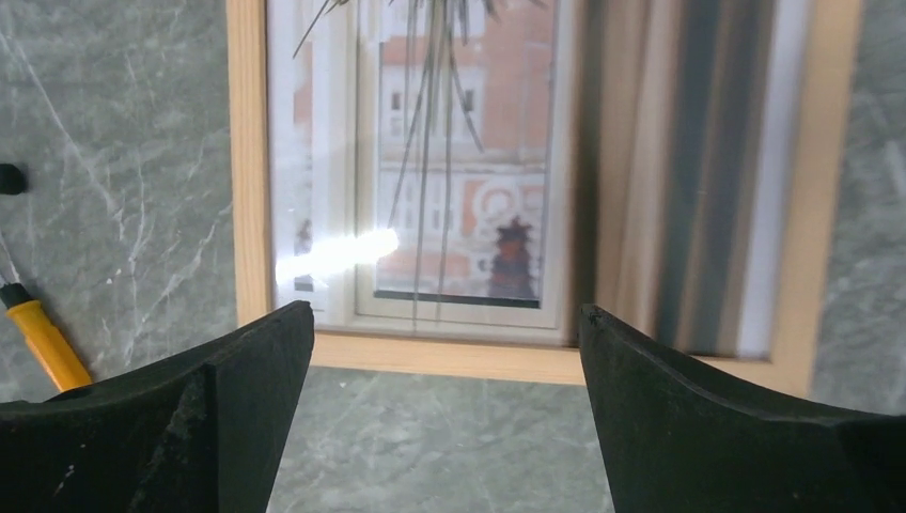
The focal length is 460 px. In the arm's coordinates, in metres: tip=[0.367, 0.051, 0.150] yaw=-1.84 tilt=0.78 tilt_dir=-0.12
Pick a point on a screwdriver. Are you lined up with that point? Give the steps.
Screwdriver: pixel (45, 341)
Going straight down, the gripper lands at: (484, 264)
Gap right in the image ≈ -0.302 m
Gap up in the image ≈ -0.056 m
Image right, in the arm's axes = (cos(yaw), sin(yaw)) = (cos(-1.84), sin(-1.84)) = (-0.266, -0.964)
Image up, in the arm's axes = (-sin(yaw), cos(yaw)) = (0.964, -0.266)
Move = gap right × image right + gap up × image up = -0.302 × (-0.266, -0.964) + (-0.056) × (0.964, -0.266) = (0.026, 0.306) m
Target = tip + move = (0.367, 0.051) + (0.026, 0.306) = (0.393, 0.357) m
Length of the move = √(0.026² + 0.306²) = 0.307 m
Lined up (within 0.02 m)? 0.307 ≥ 0.02, so no
